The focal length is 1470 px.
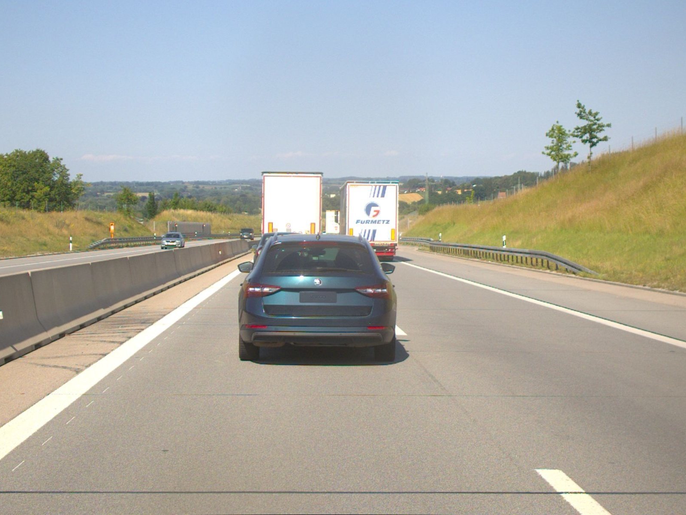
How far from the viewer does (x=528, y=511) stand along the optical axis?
7997mm

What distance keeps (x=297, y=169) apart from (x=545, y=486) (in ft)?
174

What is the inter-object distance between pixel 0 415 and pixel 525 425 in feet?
13.9

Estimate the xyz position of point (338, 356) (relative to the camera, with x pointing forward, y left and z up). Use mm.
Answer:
(14799, 51, -991)

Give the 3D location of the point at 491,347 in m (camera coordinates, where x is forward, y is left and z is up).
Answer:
(18.79, -1.90, -1.15)

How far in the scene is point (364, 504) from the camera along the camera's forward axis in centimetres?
812

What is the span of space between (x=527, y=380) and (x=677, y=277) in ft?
87.2

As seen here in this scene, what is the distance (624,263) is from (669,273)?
216 inches

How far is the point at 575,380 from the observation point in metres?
14.8

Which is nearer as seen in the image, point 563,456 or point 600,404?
point 563,456

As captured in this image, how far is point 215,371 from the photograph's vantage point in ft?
51.1

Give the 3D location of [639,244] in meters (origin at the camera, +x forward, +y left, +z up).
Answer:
(53.96, -10.84, 0.46)

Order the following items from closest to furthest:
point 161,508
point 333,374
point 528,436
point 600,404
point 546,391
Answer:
point 161,508
point 528,436
point 600,404
point 546,391
point 333,374

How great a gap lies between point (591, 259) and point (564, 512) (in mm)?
48638

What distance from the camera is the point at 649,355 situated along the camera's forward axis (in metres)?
18.0

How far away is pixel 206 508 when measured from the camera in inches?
310

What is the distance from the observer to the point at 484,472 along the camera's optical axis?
917 centimetres

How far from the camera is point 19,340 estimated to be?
17767 millimetres

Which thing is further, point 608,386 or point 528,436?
point 608,386

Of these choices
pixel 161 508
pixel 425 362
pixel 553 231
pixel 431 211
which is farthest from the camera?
pixel 553 231

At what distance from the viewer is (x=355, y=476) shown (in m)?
9.10

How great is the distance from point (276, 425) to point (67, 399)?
8.11 feet

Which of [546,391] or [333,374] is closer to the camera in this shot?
[546,391]
